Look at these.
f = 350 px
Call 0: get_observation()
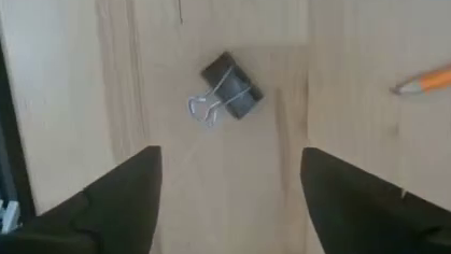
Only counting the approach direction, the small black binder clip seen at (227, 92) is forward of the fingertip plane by 3.2 inches.
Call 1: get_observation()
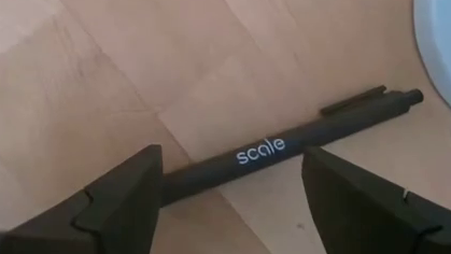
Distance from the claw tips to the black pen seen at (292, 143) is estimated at 1.0 inches.
